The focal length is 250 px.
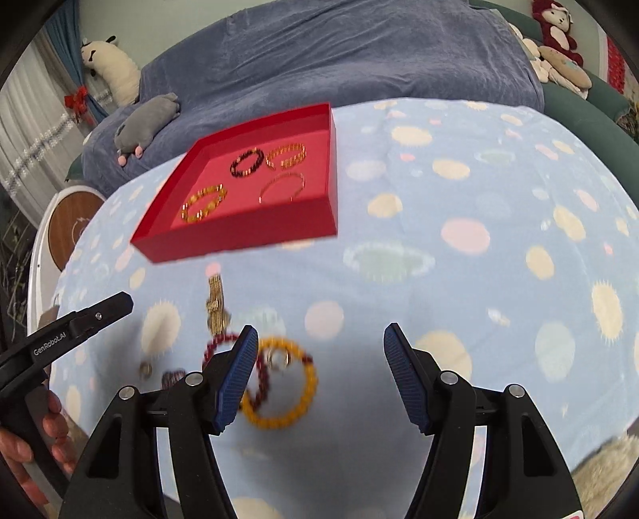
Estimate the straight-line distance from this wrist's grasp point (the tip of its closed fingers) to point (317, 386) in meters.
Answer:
0.049

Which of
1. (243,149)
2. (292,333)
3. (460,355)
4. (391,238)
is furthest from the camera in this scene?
(243,149)

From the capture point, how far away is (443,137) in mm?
287

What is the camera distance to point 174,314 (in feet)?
0.709

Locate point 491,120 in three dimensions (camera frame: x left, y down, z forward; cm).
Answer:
(-30.1, -26.2, 30.1)

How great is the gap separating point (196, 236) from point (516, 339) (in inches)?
11.44

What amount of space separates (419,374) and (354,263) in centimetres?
12.7

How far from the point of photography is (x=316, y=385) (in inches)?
6.05

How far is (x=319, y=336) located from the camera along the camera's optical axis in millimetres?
174

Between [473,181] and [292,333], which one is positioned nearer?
[292,333]

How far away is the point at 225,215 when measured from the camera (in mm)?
198

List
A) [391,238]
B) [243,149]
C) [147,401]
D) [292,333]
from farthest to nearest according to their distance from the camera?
1. [243,149]
2. [391,238]
3. [292,333]
4. [147,401]

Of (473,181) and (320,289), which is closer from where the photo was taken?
(320,289)

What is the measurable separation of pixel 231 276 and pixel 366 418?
0.170 metres

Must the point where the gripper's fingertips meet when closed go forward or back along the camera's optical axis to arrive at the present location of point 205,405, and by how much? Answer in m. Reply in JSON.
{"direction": "back", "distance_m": 0.066}

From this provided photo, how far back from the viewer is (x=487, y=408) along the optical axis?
0.204 feet

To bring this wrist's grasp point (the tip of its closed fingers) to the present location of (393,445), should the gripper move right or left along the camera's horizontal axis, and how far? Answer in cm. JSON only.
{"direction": "right", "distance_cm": 4.4}

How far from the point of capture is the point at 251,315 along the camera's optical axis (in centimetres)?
19.5

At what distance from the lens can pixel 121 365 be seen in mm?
194

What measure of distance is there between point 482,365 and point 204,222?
251 millimetres

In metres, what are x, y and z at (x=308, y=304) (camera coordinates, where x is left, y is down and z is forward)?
(0.010, 0.027, 0.190)

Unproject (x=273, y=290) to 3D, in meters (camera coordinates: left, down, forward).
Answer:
(0.039, 0.018, 0.205)

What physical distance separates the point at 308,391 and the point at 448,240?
0.164 meters

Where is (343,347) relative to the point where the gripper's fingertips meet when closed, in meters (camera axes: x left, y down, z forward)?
(-0.015, 0.018, 0.036)

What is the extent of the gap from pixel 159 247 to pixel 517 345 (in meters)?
0.350

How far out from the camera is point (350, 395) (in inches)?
5.72

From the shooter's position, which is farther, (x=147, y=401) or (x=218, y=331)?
(x=218, y=331)
